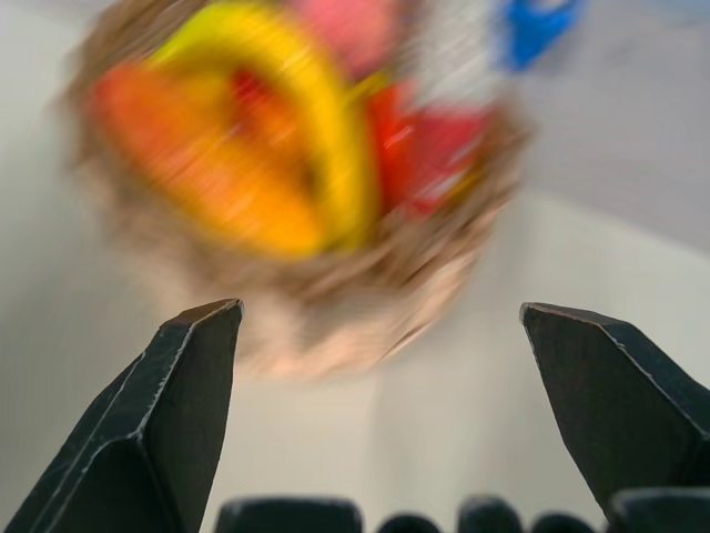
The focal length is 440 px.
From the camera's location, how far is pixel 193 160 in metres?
0.176

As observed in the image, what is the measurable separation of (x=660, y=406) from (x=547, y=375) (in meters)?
0.032

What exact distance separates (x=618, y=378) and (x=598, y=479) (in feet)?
0.066

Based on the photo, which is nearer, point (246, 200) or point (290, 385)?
point (246, 200)

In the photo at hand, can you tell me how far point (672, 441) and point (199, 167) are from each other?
169mm

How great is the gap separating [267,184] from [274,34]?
6.4 cm

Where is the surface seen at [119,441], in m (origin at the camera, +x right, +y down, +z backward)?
(-0.030, 0.023, -0.056)

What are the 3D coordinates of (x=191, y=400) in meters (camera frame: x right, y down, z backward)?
(-0.026, 0.022, -0.071)

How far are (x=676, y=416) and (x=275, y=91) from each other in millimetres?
176

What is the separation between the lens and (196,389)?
0.073 metres

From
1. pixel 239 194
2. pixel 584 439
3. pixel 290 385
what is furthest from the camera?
pixel 290 385

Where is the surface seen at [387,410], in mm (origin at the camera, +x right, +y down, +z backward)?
(21, 76, -230)

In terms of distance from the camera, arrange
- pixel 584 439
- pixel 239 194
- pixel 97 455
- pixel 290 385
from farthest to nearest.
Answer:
pixel 290 385
pixel 239 194
pixel 584 439
pixel 97 455

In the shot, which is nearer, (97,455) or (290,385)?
(97,455)

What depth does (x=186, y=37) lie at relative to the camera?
19.0 cm

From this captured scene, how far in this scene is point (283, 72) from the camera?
0.181 m

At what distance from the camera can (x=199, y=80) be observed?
19.0cm

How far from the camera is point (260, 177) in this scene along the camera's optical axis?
18.0 centimetres

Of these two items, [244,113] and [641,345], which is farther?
[244,113]

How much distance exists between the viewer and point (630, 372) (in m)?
0.069

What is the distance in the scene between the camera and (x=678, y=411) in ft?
0.199

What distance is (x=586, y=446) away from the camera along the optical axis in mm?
80
